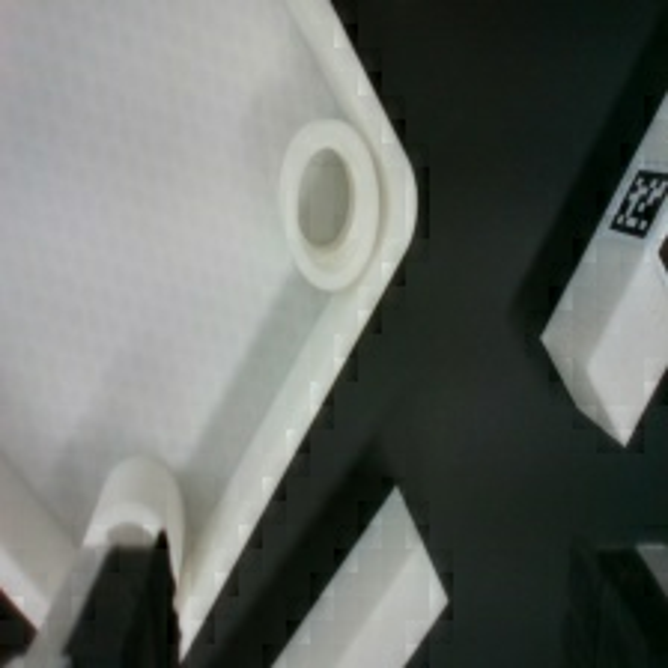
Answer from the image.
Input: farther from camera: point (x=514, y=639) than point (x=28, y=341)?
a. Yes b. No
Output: a
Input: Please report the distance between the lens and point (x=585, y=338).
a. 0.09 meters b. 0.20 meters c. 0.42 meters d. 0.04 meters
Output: b
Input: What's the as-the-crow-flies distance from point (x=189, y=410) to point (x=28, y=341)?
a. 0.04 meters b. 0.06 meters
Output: b
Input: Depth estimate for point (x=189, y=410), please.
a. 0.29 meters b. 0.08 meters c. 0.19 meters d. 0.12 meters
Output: c
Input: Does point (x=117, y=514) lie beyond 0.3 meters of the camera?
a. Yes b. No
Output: b
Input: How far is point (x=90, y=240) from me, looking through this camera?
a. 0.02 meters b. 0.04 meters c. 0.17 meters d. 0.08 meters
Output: c
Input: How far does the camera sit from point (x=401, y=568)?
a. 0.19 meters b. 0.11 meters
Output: a
